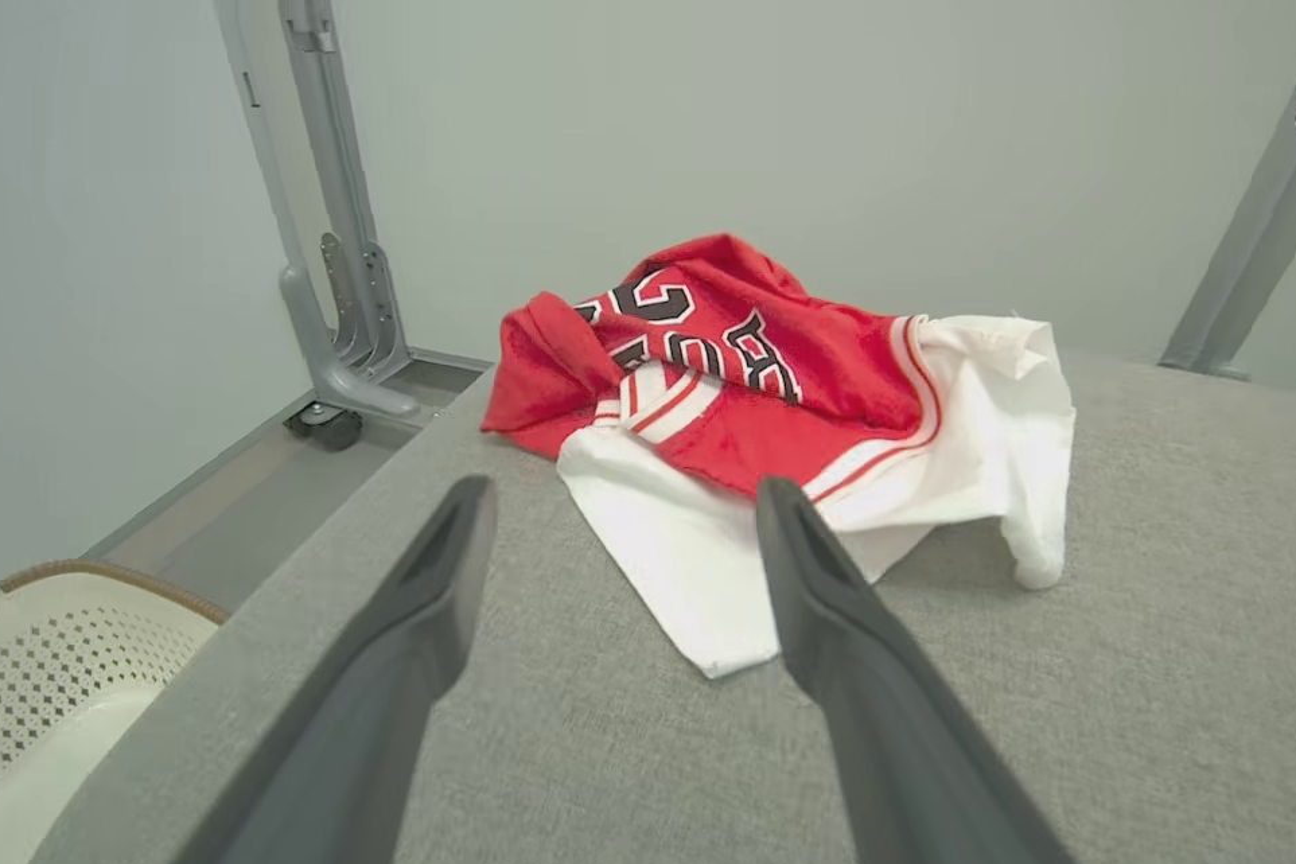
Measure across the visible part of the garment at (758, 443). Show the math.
Actual size: about 20.3 cm
Edge pixels: (572, 495), (1057, 362)
Size in the image = sqrt((1057 - 572)^2 + (495 - 362)^2) = 503 px
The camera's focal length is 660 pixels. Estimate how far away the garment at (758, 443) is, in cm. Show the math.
Depth = focal length * actual size / size in the image = 660 * 20.3 / 503 = 26.6 cm
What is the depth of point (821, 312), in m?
0.303
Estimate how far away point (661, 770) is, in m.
0.201
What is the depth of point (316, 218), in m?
0.897
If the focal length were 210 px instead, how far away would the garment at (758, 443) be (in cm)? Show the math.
Depth = focal length * actual size / size in the image = 210 * 20.3 / 503 = 8.5 cm
